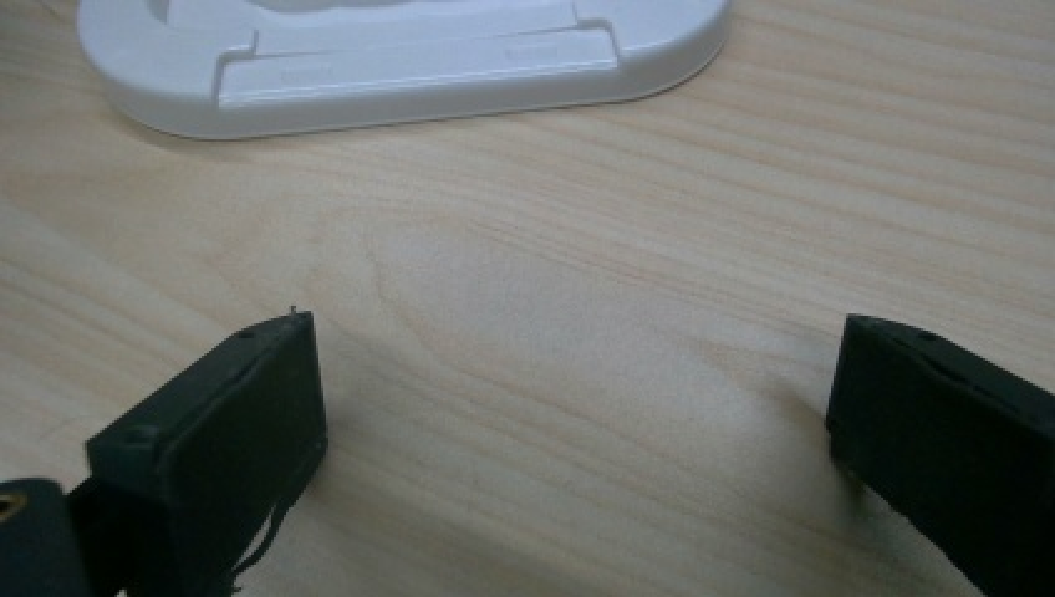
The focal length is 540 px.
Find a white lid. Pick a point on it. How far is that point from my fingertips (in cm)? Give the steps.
Where the fingertips would meet: at (569, 329), depth ≈ 11.2 cm
White lid: at (222, 68), depth ≈ 12.6 cm
Ahead = object depth - fingertip depth = 12.6 - 11.2 = 1.4 cm
Right of the fingertips ≈ -8.0 cm
Down from the fingertips ≈ -6.0 cm
Total distance = √(ahead² + right² + down²) = √(1.4² + (-8.0)² + (-6.0)²) = 10.1 cm
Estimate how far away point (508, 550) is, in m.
0.088
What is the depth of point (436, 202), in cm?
12.1
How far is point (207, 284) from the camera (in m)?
0.111
